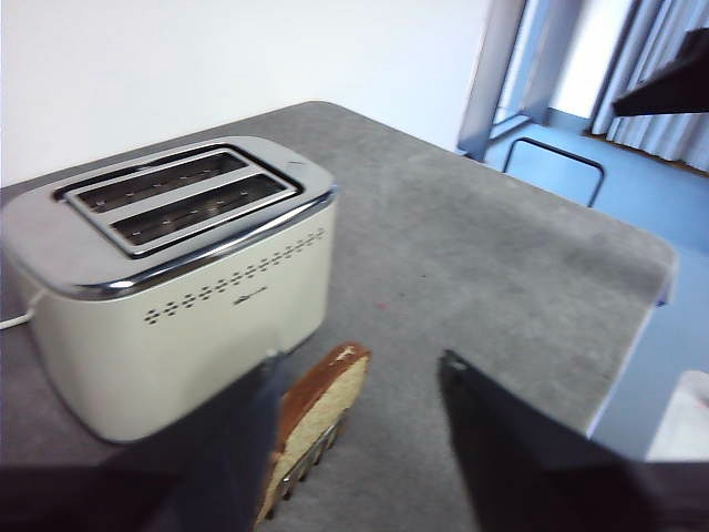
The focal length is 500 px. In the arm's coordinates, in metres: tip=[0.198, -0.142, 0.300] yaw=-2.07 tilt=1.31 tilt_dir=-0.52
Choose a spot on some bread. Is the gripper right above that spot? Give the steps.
Bread: pixel (322, 402)
Where the gripper would land: below the image
Offset right in the image ≈ -0.012 m
Offset up in the image ≈ 0.121 m
Image right, in the arm's axes = (cos(yaw), sin(yaw)) = (cos(-2.07), sin(-2.07)) = (-0.479, -0.878)
Image up, in the arm's axes = (-sin(yaw), cos(yaw)) = (0.878, -0.479)
Move = offset right * image right + offset up * image up = -0.012 * (-0.479, -0.878) + 0.121 * (0.878, -0.479) = (0.112, -0.047) m
New position = tip + move = (0.198, -0.142) + (0.112, -0.047) = (0.310, -0.189) m
Length of the move = sqrt(0.112^2 + (-0.047)^2) = 0.121 m
Lined up (within 0.02 m)? 0.121 >= 0.02, so no
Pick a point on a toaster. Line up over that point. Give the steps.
Toaster: pixel (166, 299)
Where the gripper would land: below the image
Offset right in the image ≈ -0.122 m
Offset up in the image ≈ 0.171 m
Image right, in the arm's axes = (cos(yaw), sin(yaw)) = (cos(-2.07), sin(-2.07)) = (-0.479, -0.878)
Image up, in the arm's axes = (-sin(yaw), cos(yaw)) = (0.878, -0.479)
Move = offset right * image right + offset up * image up = -0.122 * (-0.479, -0.878) + 0.171 * (0.878, -0.479) = (0.209, 0.025) m
New position = tip + move = (0.198, -0.142) + (0.209, 0.025) = (0.407, -0.117) m
Length of the move = sqrt(0.209^2 + 0.025^2) = 0.210 m
Lined up before moving (within 0.02 m)? 0.210 >= 0.02, so no
